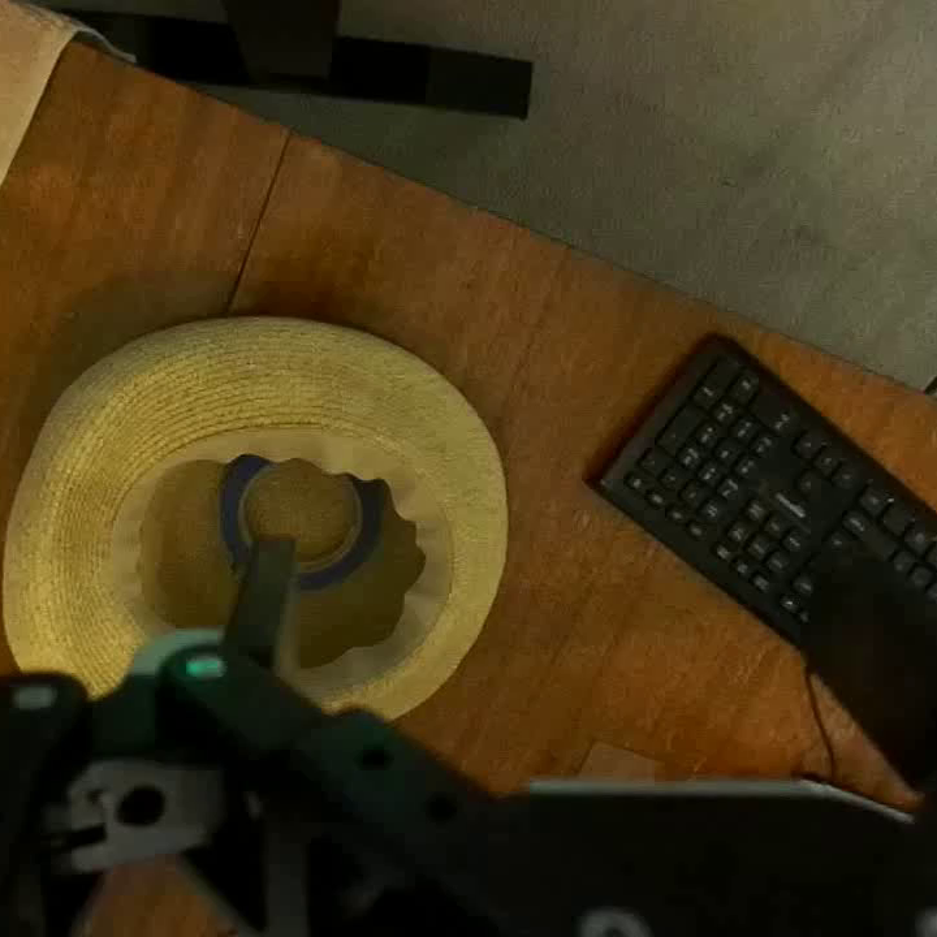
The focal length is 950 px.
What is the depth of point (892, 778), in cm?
74.9
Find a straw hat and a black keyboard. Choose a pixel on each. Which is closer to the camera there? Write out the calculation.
Straw hat: at (255, 427), depth ≈ 55.5 cm
Black keyboard: at (735, 476), depth ≈ 66.5 cm
Compare the depths: 55.5 < 66.5
Answer: straw hat
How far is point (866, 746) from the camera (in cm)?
74.1
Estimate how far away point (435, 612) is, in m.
0.61
